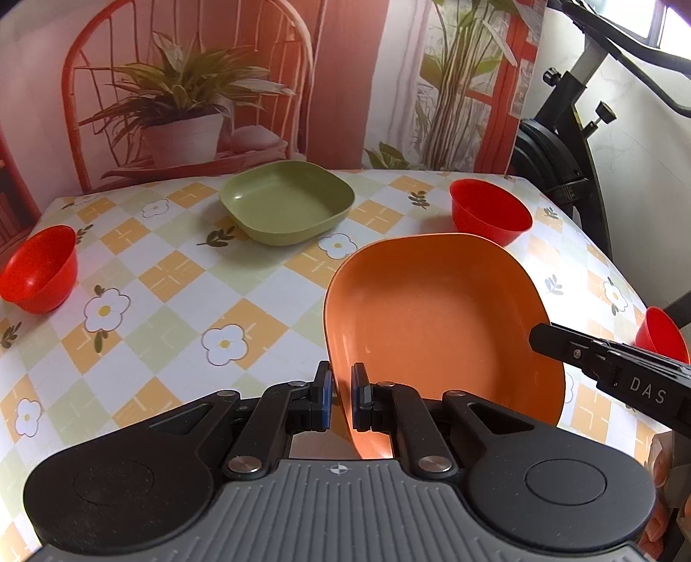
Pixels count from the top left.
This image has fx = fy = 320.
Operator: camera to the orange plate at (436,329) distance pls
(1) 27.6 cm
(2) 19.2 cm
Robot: 2
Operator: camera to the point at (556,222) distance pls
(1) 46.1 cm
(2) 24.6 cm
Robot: 1
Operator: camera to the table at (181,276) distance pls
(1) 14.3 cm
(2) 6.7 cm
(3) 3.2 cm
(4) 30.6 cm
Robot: 4
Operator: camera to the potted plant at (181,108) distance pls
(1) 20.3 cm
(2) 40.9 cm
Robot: 2
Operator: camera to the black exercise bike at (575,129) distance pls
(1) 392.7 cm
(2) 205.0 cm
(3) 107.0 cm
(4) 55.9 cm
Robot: 4
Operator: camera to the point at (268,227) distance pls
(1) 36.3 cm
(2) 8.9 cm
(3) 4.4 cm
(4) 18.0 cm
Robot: 1
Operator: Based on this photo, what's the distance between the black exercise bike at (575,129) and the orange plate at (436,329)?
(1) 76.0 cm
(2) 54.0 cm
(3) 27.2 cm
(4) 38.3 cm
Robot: 1
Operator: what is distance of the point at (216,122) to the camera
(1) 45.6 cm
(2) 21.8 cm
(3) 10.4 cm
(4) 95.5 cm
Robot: 1
